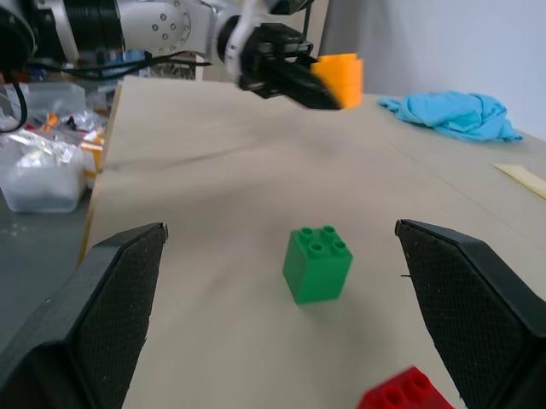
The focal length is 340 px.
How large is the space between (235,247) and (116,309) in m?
0.189

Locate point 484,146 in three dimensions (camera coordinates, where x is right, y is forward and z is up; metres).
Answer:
(0.386, 0.592, 0.099)

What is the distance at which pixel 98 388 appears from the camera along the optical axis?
60 millimetres

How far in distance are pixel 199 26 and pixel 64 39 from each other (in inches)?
4.47

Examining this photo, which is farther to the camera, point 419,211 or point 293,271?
point 419,211

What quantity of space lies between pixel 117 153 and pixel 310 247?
0.254 metres

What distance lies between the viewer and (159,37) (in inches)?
11.84

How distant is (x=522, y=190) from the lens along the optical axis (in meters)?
0.440

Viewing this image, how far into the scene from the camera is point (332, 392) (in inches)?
6.63

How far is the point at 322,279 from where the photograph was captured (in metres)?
0.211

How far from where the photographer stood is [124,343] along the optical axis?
0.070 m

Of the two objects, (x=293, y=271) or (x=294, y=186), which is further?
(x=294, y=186)

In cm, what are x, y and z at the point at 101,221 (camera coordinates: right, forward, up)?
(-12.9, 26.0, -1.5)

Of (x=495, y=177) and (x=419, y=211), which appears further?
(x=495, y=177)

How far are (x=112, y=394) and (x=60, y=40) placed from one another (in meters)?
0.299

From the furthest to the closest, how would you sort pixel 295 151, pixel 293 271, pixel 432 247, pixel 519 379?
pixel 295 151
pixel 293 271
pixel 432 247
pixel 519 379

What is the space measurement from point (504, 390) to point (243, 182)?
29.6 cm

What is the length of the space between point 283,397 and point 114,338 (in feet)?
0.408

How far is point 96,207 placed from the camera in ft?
0.903

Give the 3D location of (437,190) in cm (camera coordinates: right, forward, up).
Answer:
(20.3, 40.0, 1.5)

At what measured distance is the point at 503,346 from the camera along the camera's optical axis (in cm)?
6.0

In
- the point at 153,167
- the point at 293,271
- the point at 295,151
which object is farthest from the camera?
the point at 295,151

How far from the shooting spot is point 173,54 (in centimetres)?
32.6
